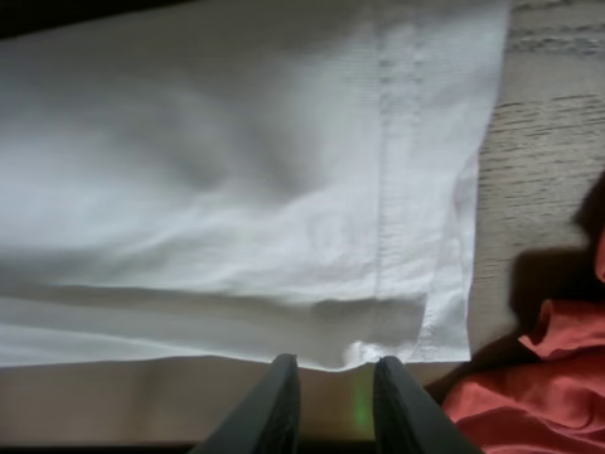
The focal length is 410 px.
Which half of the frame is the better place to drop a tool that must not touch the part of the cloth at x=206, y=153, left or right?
right
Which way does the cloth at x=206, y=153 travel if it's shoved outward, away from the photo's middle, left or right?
left
